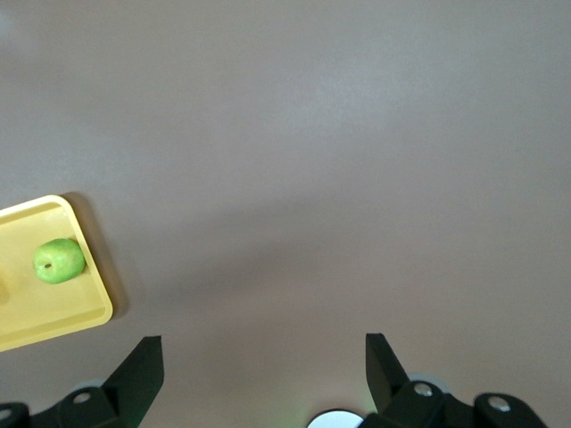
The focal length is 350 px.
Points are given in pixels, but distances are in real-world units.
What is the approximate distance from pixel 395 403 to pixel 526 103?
2.105 ft

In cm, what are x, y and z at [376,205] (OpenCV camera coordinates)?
(15.8, -1.8, 61.9)

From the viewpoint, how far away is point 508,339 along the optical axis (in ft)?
2.166

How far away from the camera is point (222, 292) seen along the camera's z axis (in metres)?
0.673

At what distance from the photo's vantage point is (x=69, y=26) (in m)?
0.583

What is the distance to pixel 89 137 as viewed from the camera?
2.042 ft

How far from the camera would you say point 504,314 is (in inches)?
25.58

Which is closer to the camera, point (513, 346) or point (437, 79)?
point (437, 79)

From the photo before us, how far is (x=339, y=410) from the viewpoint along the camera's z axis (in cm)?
71.5

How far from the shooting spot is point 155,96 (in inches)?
23.64

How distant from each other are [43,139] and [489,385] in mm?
980

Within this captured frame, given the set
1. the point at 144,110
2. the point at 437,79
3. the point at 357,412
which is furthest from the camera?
the point at 357,412

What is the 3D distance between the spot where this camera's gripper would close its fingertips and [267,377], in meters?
0.612

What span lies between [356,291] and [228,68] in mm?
463

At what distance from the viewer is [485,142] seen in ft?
1.920

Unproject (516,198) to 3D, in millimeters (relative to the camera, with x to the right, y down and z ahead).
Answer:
(402, -30, 602)

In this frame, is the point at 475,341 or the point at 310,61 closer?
the point at 310,61

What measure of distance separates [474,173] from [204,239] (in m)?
0.499

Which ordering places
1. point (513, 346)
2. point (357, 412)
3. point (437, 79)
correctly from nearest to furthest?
point (437, 79) → point (513, 346) → point (357, 412)

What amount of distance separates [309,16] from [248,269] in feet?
1.489

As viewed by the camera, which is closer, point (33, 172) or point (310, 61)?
point (310, 61)

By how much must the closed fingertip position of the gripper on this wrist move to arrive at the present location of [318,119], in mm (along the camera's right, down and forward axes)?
(63, -225, 429)

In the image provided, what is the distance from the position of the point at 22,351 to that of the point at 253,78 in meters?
0.742

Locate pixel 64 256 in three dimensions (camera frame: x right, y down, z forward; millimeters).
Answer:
(-395, 73, 606)

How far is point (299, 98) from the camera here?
1.928 ft

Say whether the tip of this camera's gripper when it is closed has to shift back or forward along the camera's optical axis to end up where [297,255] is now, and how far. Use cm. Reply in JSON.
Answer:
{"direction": "forward", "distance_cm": 48.4}

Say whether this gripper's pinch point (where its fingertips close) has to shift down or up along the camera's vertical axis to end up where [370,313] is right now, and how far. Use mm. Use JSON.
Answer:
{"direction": "down", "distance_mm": 130}
